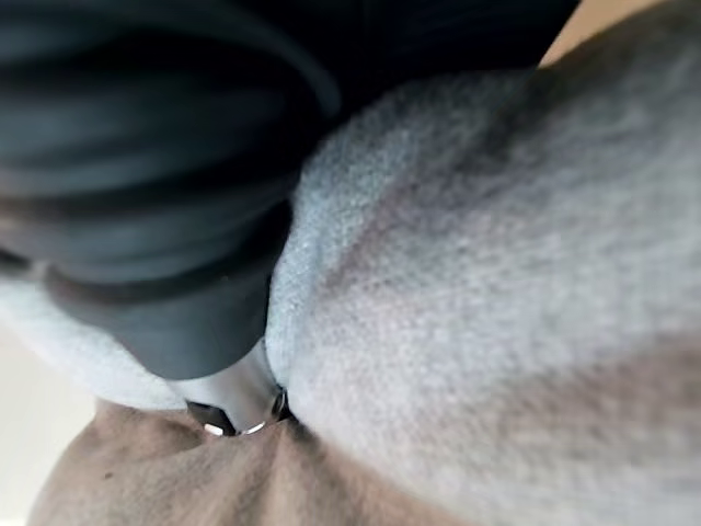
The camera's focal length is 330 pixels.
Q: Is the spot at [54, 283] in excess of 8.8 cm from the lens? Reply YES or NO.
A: NO
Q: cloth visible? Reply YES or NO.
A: YES
